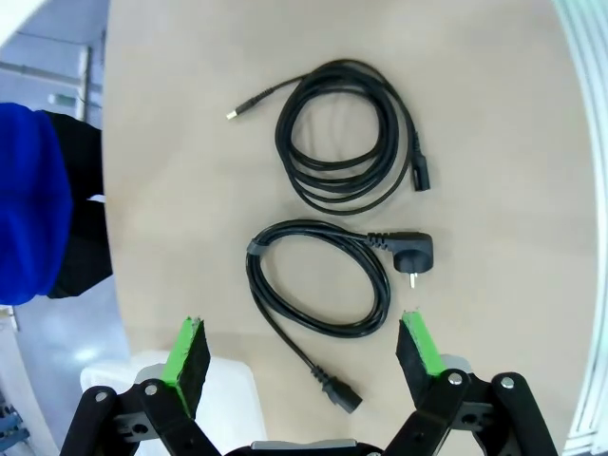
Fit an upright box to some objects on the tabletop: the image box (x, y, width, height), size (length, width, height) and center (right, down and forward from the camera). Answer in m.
- black power cord: [246, 219, 187, 194], [0.194, 0.166, 0.031], [0.014, 0.069, 0.332] m

